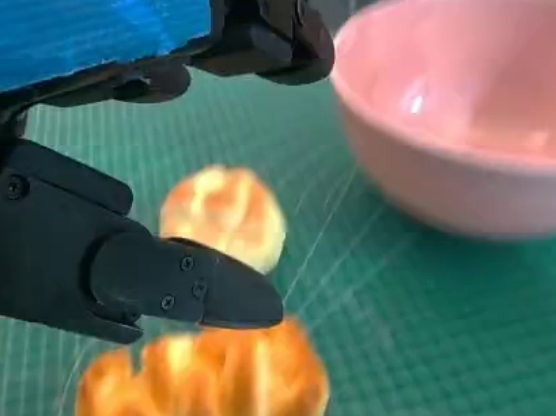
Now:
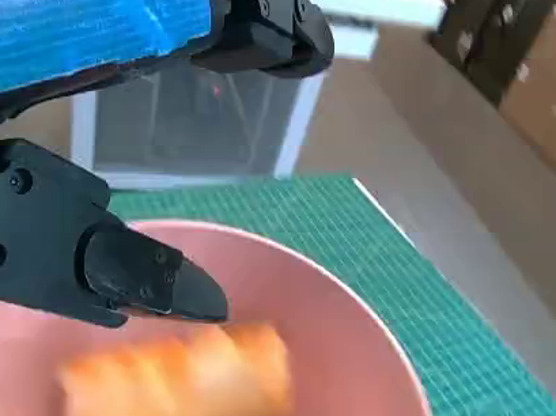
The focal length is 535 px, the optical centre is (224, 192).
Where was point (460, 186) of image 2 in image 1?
out of view
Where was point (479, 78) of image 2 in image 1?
out of view
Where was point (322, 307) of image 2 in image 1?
out of view
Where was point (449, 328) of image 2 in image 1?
out of view
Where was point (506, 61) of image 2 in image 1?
out of view
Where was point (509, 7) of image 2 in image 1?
out of view
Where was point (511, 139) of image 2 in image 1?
out of view
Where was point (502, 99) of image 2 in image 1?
out of view
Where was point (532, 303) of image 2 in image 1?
out of view
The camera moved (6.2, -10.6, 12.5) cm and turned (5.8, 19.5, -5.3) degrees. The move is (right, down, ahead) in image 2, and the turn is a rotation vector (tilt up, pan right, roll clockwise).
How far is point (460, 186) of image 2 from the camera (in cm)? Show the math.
In image 1: out of view, so can't triangulate
Depth by eye ≈ 210.9 cm
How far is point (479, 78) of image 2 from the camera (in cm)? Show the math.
In image 1: out of view, so can't triangulate
Depth by eye ≈ 295.9 cm
